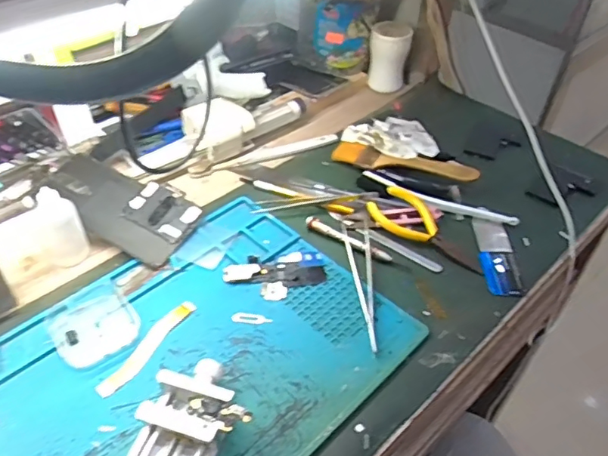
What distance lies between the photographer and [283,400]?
404mm

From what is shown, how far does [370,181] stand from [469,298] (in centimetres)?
17.4

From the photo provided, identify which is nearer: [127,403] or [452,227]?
[127,403]

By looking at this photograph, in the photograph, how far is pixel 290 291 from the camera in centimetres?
48.3

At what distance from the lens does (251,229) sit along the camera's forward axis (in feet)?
1.764

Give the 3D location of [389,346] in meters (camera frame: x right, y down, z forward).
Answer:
(0.072, 0.099, 0.440)

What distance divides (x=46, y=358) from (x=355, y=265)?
0.904 feet

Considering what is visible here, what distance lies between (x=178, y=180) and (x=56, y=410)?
0.928 ft

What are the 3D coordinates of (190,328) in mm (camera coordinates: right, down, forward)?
(-98, 87, 451)

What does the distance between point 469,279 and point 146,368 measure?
0.300m

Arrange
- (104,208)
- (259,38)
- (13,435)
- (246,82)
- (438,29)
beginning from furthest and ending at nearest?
(259,38)
(438,29)
(246,82)
(104,208)
(13,435)

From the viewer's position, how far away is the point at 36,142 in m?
0.611

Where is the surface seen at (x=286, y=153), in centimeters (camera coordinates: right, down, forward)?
(-2.1, -9.1, 63.9)

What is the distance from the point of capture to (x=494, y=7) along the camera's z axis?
1.317 metres

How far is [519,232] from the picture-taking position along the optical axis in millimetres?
553

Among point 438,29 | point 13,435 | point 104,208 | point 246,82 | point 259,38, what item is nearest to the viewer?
point 13,435

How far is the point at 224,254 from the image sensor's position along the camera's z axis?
51.0 centimetres

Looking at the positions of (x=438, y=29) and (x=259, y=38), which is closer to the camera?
(x=438, y=29)

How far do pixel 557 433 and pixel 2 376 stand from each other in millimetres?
1528

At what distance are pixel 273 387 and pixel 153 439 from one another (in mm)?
95

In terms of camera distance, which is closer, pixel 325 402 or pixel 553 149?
pixel 325 402

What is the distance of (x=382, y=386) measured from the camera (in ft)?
1.357

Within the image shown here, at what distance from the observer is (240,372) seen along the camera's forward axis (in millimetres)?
422
